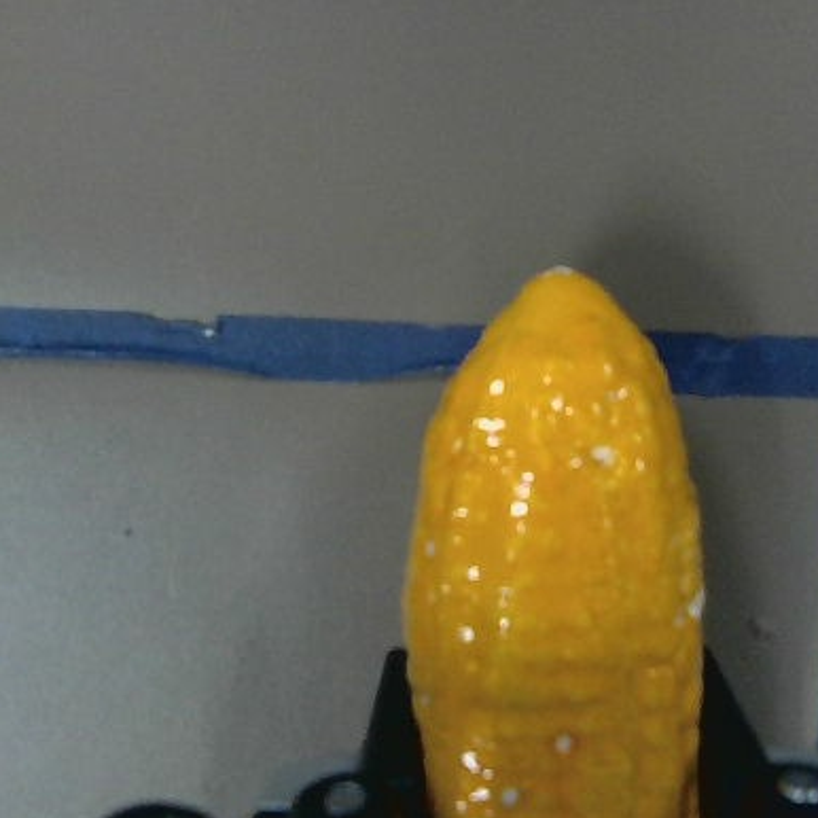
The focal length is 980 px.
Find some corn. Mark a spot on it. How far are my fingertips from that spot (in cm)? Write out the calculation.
Where the fingertips would meet: pixel (547, 713), depth: about 16.0 cm
Corn: pixel (556, 562), depth: about 12.2 cm
Ahead = object depth - fingertip depth = 12.2 - 16.0 = -3.8 cm
Right of the fingertips: about -0.1 cm
Down from the fingertips: about -3.3 cm
Straight-line distance = sqrt(ahead^2 + right^2 + down^2) = sqrt((-3.8)^2 + (-0.1)^2 + (-3.3)^2) = 5.0 cm
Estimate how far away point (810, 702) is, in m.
0.161
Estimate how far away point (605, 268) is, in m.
0.154
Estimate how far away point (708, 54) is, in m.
0.153
